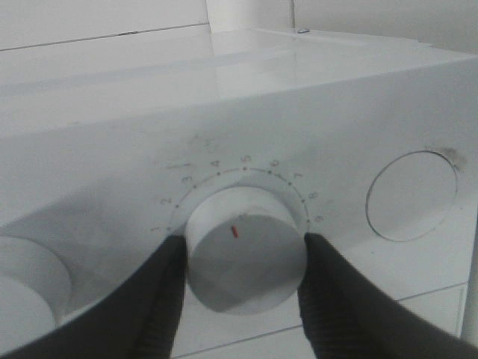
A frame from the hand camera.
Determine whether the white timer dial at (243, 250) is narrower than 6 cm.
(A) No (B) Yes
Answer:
B
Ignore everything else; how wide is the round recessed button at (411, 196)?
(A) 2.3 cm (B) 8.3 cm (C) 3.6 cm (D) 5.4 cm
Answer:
C
